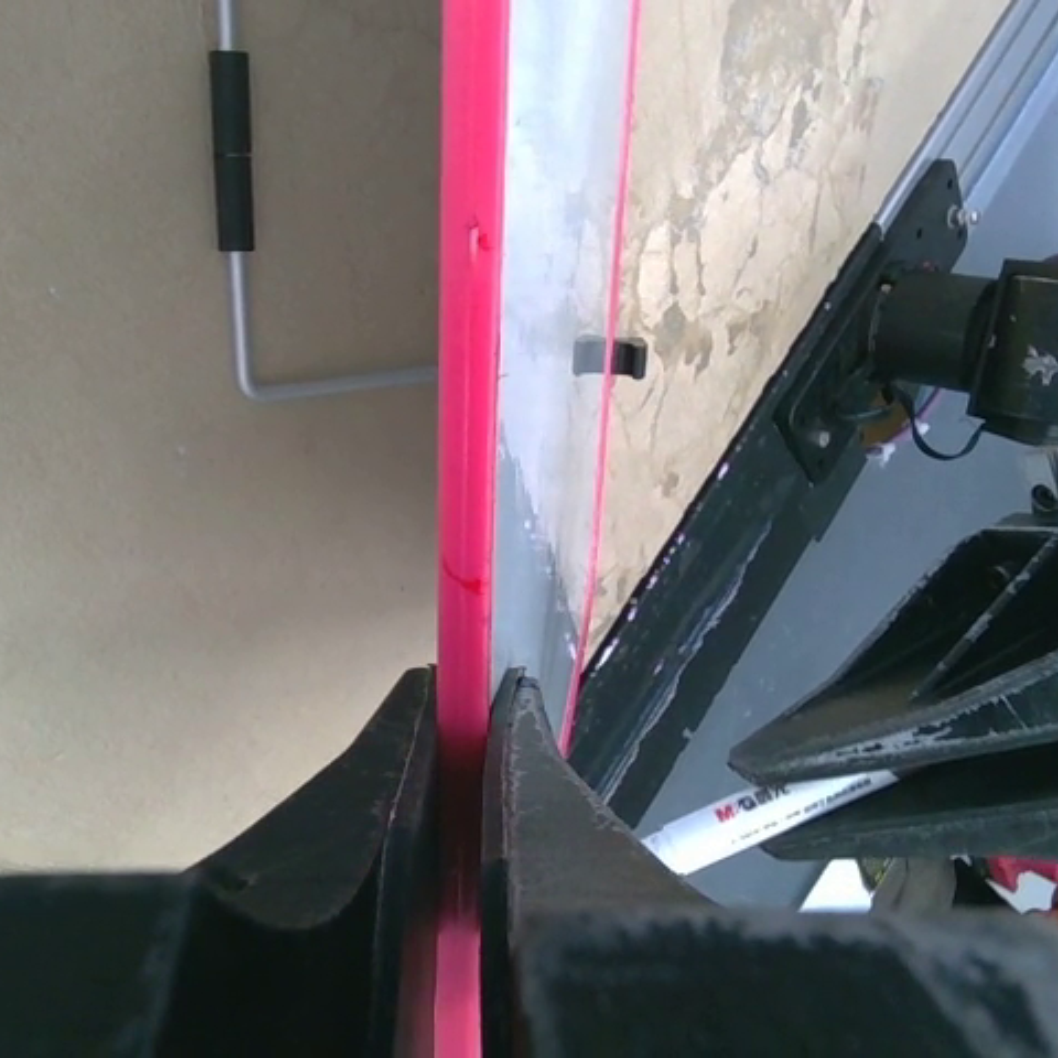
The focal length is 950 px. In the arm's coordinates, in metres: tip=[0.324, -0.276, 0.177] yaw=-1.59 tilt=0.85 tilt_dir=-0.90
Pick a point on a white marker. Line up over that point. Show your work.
White marker: at (715, 832)
Going straight down, the gripper lands at: (92, 469)
Gap right in the picture ≈ 0.049 m
Gap up in the picture ≈ -0.042 m
Picture right, in the arm's axes = (cos(yaw), sin(yaw)) = (cos(-1.59), sin(-1.59)) = (-0.019, -1.000)
Picture up, in the arm's axes = (-sin(yaw), cos(yaw)) = (1.000, -0.019)
Move = gap right × picture right + gap up × picture up = 0.049 × (-0.019, -1.000) + (-0.042) × (1.000, -0.019) = (-0.043, -0.048) m
Target = tip + move = (0.324, -0.276) + (-0.043, -0.048) = (0.281, -0.324) m
Distance to move = √((-0.043)² + (-0.048)²) = 0.064 m
Lined up before moving (within 0.02 m)? 0.064 ≥ 0.02, so no
